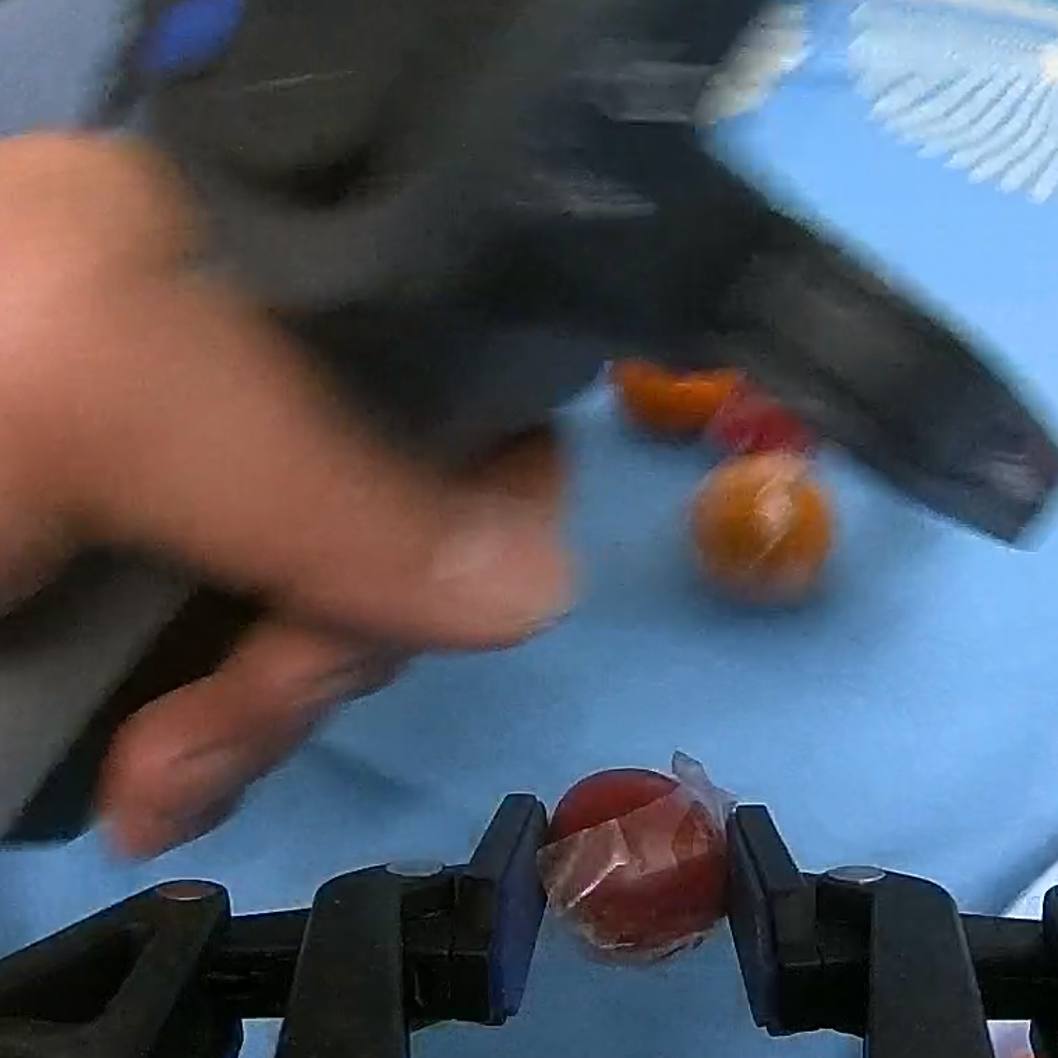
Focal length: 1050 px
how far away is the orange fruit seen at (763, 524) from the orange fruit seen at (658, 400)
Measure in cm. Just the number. 7.1
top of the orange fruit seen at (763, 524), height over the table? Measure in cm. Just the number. 3.0
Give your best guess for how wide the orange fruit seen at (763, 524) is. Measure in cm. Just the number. 3.8
